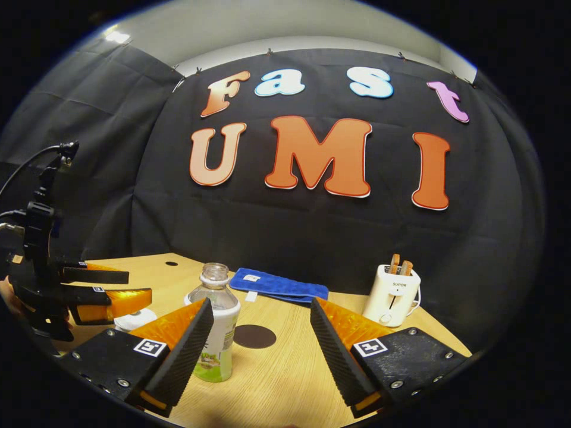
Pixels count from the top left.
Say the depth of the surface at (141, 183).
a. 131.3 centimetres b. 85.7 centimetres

b

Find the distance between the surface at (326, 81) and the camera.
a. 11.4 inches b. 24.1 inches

b

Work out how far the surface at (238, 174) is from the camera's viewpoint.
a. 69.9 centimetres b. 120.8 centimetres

a

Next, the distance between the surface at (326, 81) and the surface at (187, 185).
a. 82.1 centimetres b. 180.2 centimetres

a

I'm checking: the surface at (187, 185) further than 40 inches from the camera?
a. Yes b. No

b

